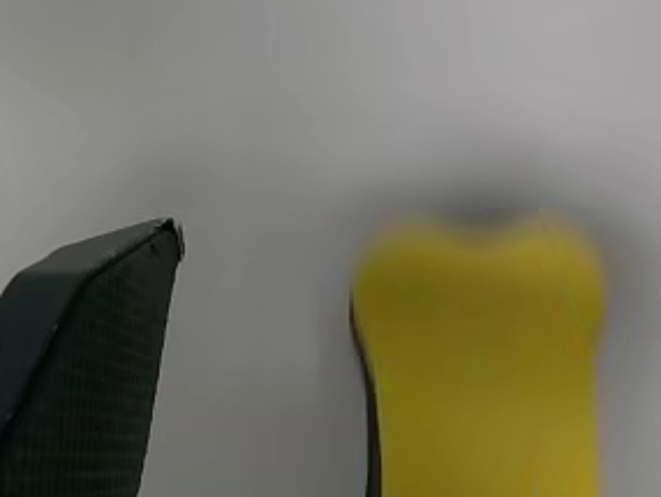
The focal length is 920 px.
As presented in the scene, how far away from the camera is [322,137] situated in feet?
0.502

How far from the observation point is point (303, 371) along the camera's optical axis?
0.457ft

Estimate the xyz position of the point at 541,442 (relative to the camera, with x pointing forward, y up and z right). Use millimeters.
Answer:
(125, -26, 29)

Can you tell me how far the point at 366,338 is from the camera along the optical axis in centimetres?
12.9

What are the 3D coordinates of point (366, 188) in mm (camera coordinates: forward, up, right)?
(150, 10, 6)

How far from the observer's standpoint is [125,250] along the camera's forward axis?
8.8cm

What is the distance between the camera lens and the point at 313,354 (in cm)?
14.0

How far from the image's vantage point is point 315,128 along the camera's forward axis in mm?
153

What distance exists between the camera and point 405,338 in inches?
5.05

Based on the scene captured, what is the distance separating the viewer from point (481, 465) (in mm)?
125

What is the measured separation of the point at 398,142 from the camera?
153 millimetres
